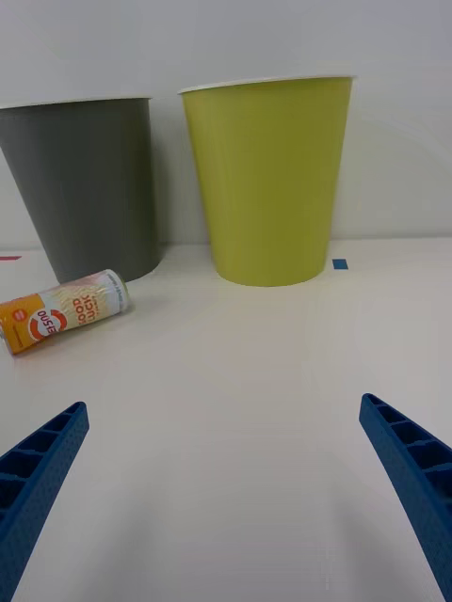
Is point (252, 543) more in the foreground than the light green bin near (268, 179)? Reply YES or NO.
YES
Is it point (184, 17) or point (285, 91) that's farther from the camera?
point (184, 17)
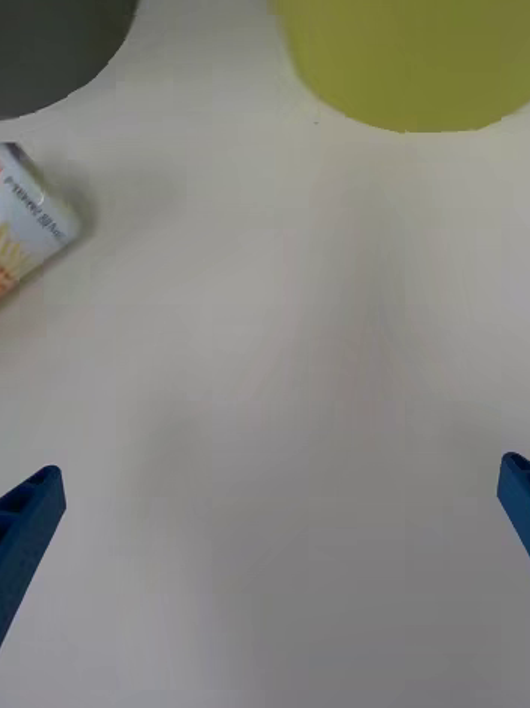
Is point (100, 39) more in the foreground than point (523, 648)? Reply YES or NO.
NO
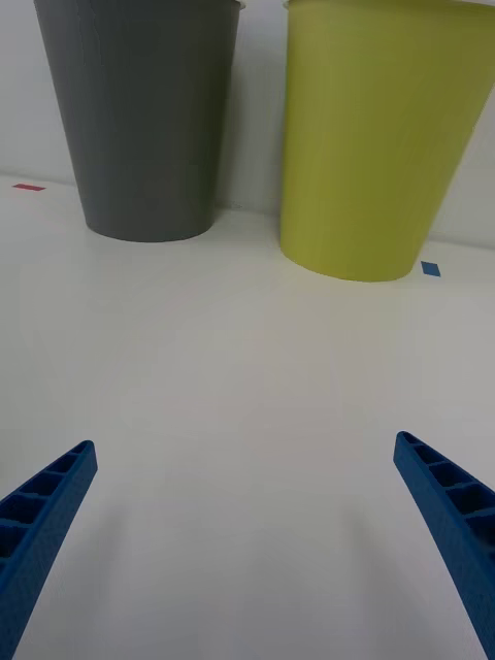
Is point (475, 383) more in the foreground than the gray bin near (145, 113)? Reply YES or NO.
YES
